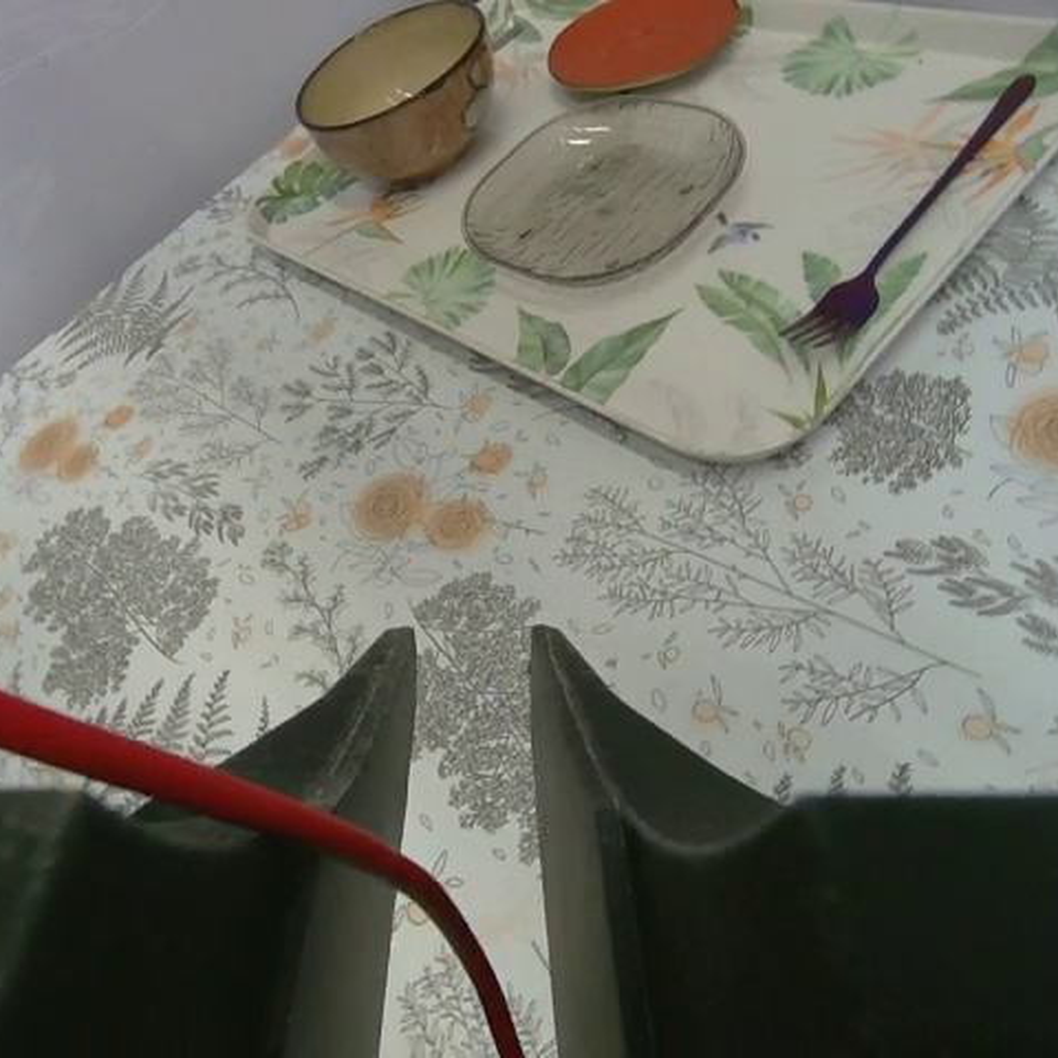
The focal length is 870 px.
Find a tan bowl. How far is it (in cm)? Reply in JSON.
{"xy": [406, 131], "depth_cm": 50.9}
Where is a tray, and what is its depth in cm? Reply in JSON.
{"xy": [854, 100], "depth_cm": 46.6}
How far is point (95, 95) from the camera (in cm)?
62.6
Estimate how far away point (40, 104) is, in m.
0.607
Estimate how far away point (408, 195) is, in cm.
56.4
